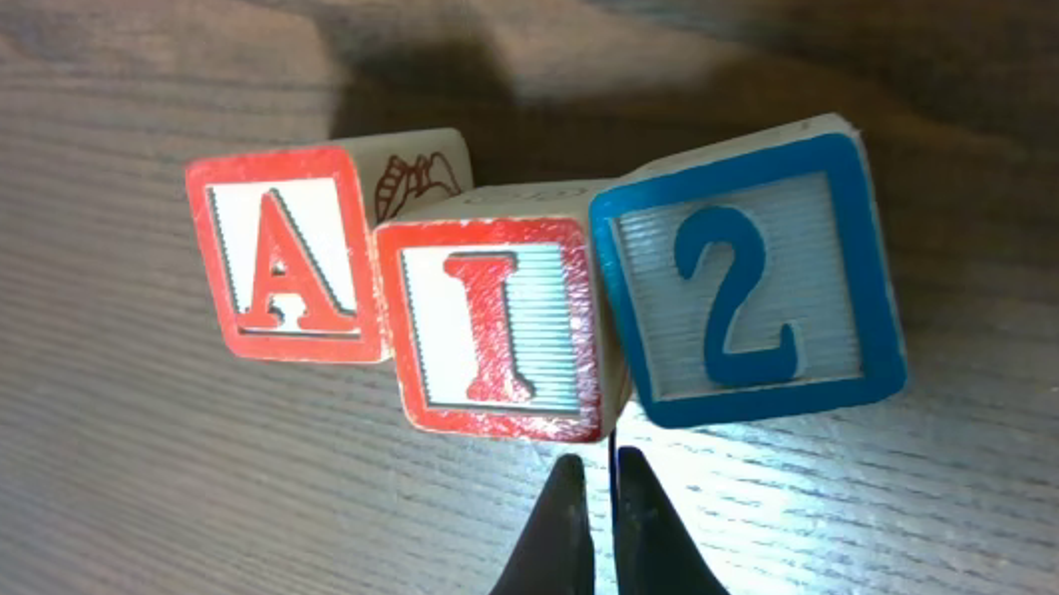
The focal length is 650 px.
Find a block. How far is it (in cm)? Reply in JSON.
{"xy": [736, 232], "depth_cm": 6.9}
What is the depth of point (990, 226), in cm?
8.8
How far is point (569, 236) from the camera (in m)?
0.075
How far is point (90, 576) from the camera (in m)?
0.182
